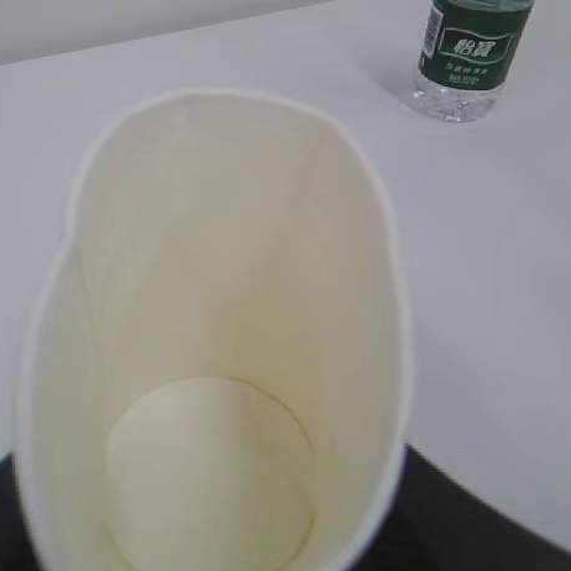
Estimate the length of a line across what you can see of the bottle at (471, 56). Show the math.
Real size ≈ 5.8 cm
Opposite edges: (422, 46), (510, 65)
Size in pixels = √((510 − 422)² + (65 − 46)²) = 90 px
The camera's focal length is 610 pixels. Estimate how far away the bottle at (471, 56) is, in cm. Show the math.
Depth = focal length × real size / size in pixels = 610 × 5.8 / 90 = 39.3 cm
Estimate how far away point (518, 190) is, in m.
0.377
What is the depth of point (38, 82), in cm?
47.4
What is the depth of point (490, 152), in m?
0.405
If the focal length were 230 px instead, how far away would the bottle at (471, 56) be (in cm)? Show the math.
Depth = focal length × real size / size in pixels = 230 × 5.8 / 90 = 14.8 cm
